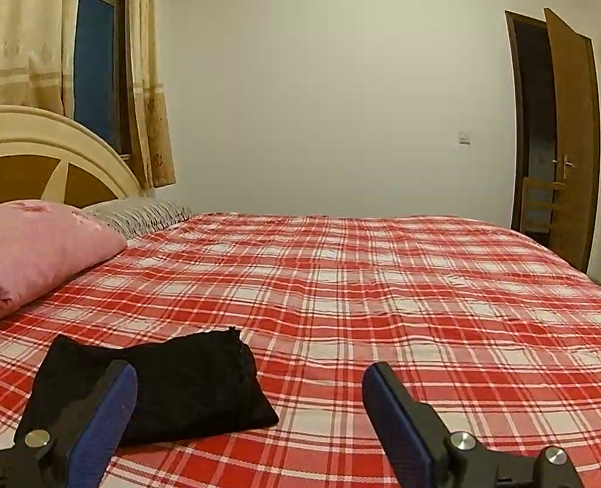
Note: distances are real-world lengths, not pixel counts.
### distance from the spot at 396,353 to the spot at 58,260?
736 mm

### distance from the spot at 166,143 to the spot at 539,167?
3578 mm

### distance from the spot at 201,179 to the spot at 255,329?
1880 mm

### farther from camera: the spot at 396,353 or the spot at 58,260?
the spot at 58,260

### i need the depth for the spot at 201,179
2302 mm

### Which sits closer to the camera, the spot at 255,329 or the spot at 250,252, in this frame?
the spot at 255,329

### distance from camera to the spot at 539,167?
3163 mm

